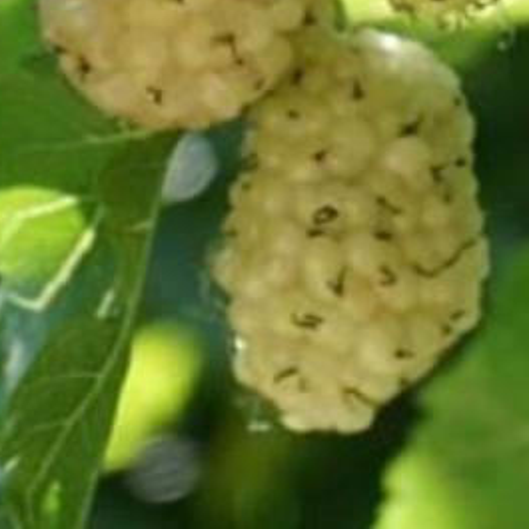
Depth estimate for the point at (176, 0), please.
0.285 meters.
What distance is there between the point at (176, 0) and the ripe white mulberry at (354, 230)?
0.016 meters.
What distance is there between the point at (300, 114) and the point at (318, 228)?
0.007 meters.
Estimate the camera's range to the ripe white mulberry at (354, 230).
0.285 meters.
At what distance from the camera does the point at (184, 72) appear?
0.286 meters.
